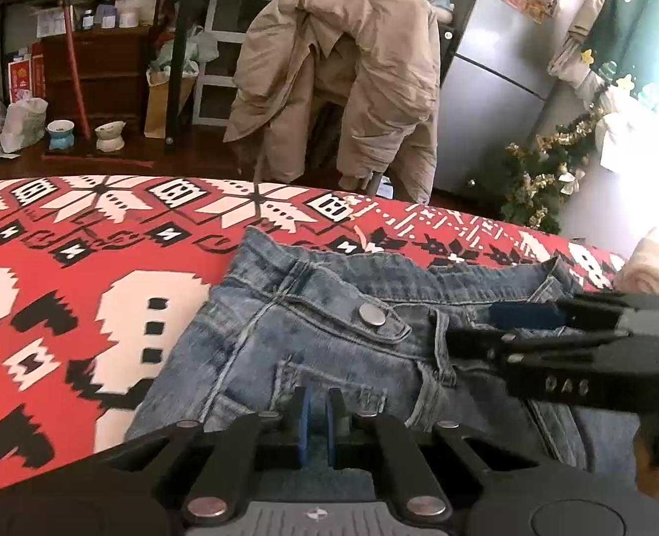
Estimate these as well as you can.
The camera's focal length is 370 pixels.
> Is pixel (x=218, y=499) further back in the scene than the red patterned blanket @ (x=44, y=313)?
No.
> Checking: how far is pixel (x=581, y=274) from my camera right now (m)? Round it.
0.38 metres.
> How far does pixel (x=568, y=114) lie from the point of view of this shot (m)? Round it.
1.19 metres.
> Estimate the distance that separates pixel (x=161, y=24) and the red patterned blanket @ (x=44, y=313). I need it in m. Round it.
1.45 metres.
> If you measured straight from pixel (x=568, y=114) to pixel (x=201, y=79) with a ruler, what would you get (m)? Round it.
1.51 metres.
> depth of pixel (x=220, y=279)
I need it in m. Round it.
0.21 metres.
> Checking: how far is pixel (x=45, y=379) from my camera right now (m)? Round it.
0.13 metres.
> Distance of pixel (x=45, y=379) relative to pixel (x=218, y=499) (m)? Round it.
0.14 metres.
